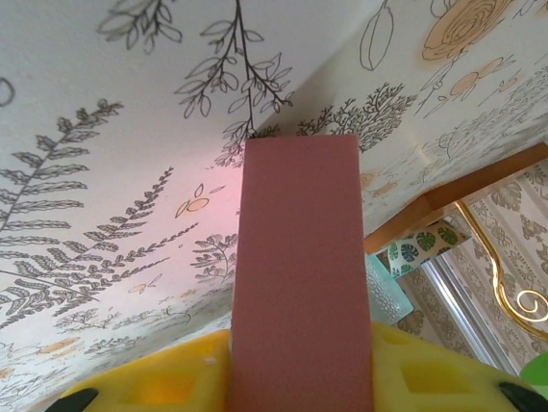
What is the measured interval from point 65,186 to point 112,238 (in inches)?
1.40

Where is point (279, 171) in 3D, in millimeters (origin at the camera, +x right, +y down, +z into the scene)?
(1, -8, 88)

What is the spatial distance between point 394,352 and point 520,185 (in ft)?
2.038

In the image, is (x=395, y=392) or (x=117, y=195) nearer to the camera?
(x=395, y=392)

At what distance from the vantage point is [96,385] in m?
0.067

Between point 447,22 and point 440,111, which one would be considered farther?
point 440,111

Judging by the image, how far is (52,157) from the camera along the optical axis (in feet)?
0.224

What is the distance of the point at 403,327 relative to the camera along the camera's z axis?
0.810 meters

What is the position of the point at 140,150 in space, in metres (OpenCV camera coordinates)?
(-0.027, -0.011, 0.078)

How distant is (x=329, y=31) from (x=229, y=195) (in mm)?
65

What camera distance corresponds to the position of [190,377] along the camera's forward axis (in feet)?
0.237

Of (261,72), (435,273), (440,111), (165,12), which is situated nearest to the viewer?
(165,12)

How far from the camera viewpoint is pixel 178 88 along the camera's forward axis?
6.7 cm

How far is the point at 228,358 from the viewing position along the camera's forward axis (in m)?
0.075

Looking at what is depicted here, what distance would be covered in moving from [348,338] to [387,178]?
0.151 m

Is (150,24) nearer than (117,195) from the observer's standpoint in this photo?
Yes

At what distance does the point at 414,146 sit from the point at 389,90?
0.075 m

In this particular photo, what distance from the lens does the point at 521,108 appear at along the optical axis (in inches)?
8.22

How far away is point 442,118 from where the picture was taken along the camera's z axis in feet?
0.512

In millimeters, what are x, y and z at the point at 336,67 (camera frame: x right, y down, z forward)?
(14, -31, 85)

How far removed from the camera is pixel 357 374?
7.1 centimetres

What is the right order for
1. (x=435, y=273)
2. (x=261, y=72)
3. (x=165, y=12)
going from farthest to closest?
1. (x=435, y=273)
2. (x=261, y=72)
3. (x=165, y=12)

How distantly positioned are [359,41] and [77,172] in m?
0.064
